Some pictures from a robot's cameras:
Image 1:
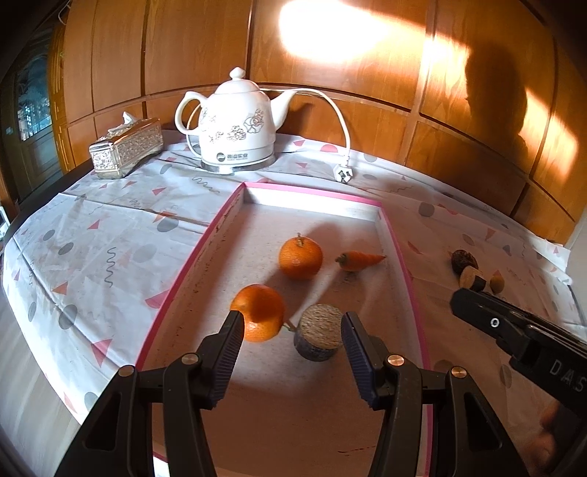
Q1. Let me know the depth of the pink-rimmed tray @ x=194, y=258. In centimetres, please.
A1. The depth is 18.3 cm.

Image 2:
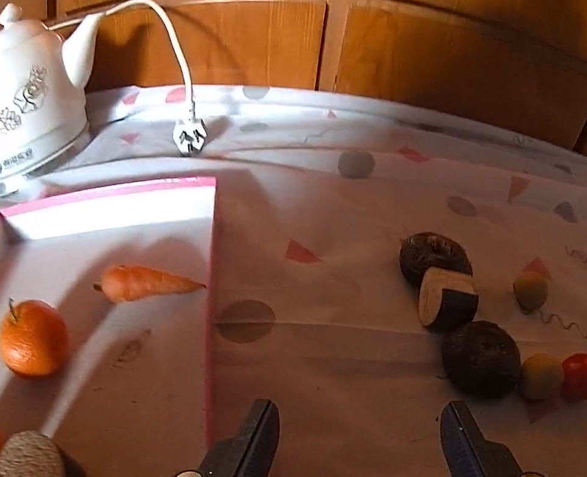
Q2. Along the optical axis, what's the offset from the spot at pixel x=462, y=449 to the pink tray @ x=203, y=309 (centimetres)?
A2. Looks like 11.5 cm.

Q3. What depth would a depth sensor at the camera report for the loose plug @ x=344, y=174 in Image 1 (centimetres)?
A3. The loose plug @ x=344, y=174 in Image 1 sits about 38.0 cm away.

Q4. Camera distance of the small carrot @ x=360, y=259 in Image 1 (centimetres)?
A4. I'd say 20.5 cm.

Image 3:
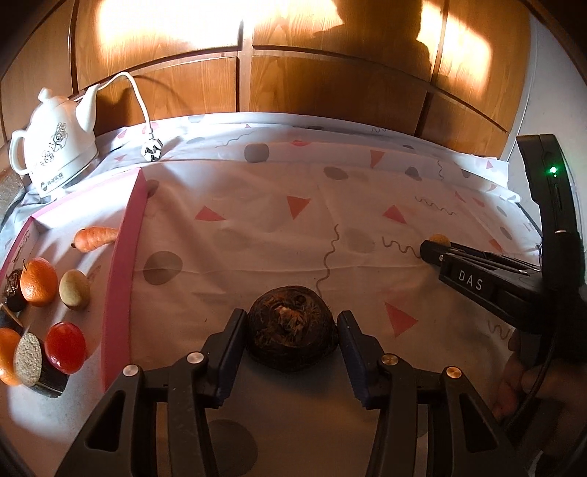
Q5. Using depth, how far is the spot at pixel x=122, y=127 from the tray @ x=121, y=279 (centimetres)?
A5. About 40.0 cm, straight-line.

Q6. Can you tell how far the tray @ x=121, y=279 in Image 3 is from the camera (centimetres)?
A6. I'd estimate 10.6 cm.

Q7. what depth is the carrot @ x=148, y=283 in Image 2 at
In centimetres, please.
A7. Roughly 19.2 cm.

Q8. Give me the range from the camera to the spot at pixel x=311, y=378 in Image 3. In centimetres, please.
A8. It's roughly 10.5 cm from the lens.

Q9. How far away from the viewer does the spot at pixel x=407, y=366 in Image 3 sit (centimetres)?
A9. That's 6.8 cm.

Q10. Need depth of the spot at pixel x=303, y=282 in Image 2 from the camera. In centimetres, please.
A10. I'd estimate 22.0 cm.

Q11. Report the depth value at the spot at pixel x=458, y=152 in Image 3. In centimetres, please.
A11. Somewhere near 40.2 cm.

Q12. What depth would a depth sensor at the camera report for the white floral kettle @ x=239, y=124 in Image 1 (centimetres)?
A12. 32.6 cm or so.

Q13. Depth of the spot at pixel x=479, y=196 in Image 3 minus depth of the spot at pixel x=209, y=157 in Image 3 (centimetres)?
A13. Something like 6.1 cm.

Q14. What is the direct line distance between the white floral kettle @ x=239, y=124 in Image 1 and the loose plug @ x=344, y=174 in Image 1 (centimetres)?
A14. I get 20.4 cm.

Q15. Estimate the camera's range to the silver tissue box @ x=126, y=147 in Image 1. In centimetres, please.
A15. Around 35.9 cm.

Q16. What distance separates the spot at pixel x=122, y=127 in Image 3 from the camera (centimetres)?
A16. It's 29.6 cm away.

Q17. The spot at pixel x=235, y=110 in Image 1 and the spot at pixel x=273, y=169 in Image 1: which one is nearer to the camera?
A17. The spot at pixel x=235, y=110 in Image 1 is the nearer one.

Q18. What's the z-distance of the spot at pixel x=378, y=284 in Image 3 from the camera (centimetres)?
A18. Looks like 15.5 cm.

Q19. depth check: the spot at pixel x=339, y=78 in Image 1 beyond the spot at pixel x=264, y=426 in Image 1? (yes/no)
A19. Yes.

